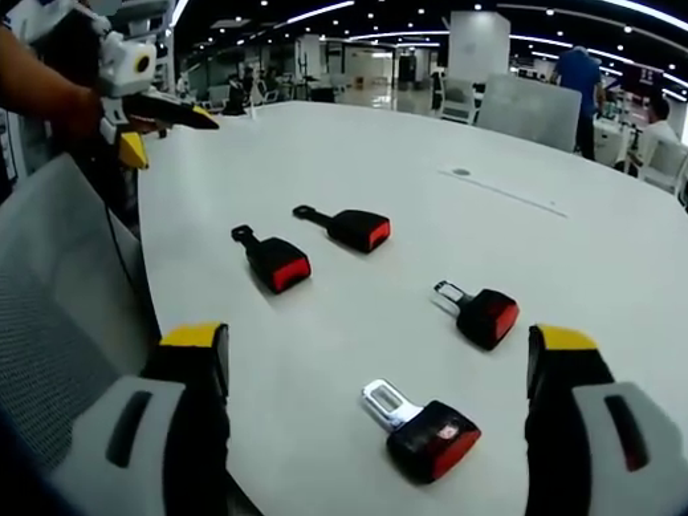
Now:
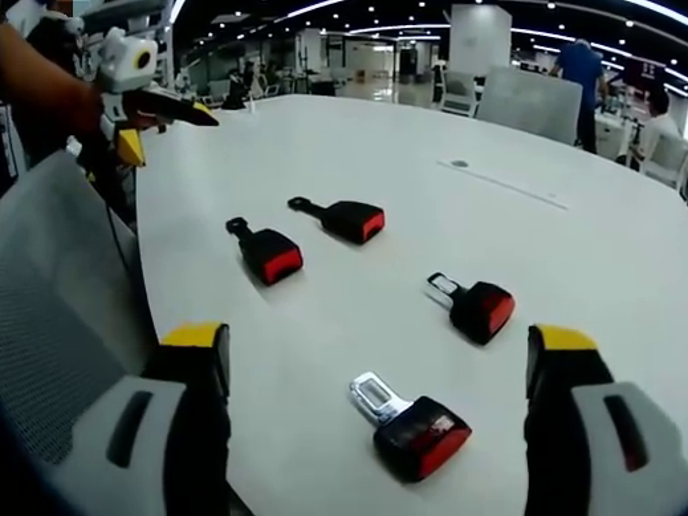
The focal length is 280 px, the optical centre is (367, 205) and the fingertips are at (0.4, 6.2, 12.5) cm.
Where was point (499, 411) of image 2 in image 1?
[503, 415]
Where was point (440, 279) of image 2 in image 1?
[446, 287]
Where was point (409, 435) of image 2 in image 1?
[423, 439]
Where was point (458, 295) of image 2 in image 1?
[464, 302]
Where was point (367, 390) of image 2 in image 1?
[379, 396]
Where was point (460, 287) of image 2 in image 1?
[466, 294]
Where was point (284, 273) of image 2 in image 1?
[292, 282]
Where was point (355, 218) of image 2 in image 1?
[362, 227]
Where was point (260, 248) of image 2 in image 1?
[268, 257]
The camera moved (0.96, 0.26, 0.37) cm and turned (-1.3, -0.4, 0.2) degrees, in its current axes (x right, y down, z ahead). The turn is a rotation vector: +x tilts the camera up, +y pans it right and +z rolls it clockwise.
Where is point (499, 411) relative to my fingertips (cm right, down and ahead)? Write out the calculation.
In image 1: (503, 415)
Lens distortion: too large to triangulate
Depth by eye ≈ 14.8 cm
Right of the camera ≈ 9.8 cm
Down from the camera ≈ 15.3 cm
From the fingertips = (right, down, depth) - fingertips = (9.8, 15.3, 14.8) - (0.4, 6.2, 12.5) = (9.4, 9.1, 2.3) cm
If I closed now, would that point be between the fingertips? no
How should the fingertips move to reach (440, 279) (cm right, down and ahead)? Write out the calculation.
In image 1: (446, 287)
Lens distortion: small
With the camera's turn undone = (446, 287) rotated by (1.3, 0.4, -0.2) degrees = (448, 280)
Disparity in x = 448 - 440 = 8 px, too small to triangulate
Depth by eye ≈ 26.2 cm
Right of the camera ≈ 7.2 cm
Down from the camera ≈ 7.3 cm
From the fingertips = (right, down, depth) - fingertips = (7.2, 7.3, 26.2) - (0.4, 6.2, 12.5) = (6.8, 1.1, 13.7) cm
If I closed now, would that point be between the fingertips? no
